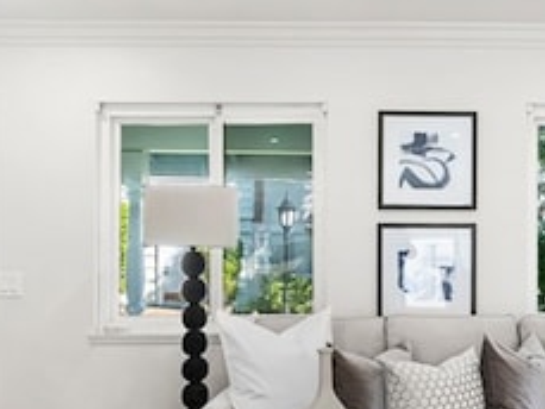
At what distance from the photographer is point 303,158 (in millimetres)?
4146

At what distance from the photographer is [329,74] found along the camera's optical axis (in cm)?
408

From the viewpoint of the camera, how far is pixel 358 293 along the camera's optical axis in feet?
13.0

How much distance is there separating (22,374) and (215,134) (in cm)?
159

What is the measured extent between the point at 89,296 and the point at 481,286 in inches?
80.7

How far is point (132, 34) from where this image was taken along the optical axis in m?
4.25

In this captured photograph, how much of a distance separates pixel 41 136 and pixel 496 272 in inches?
97.5

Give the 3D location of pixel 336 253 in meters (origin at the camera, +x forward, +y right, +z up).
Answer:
(3.99, 0.35, -0.26)

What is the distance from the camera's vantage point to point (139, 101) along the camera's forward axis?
425 cm

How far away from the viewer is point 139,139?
435 cm

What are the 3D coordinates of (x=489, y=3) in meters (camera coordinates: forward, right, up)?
(3.58, 1.05, 0.97)

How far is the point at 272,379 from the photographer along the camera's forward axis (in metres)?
3.21

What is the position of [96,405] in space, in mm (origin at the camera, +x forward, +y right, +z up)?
(4139, -881, -1053)

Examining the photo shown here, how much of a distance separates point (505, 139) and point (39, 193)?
8.06 feet

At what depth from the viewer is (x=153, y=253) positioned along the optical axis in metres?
4.29

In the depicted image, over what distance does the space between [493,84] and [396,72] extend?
52 cm

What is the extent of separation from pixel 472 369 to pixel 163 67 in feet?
7.45

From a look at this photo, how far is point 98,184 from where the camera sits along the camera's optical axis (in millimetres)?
4257
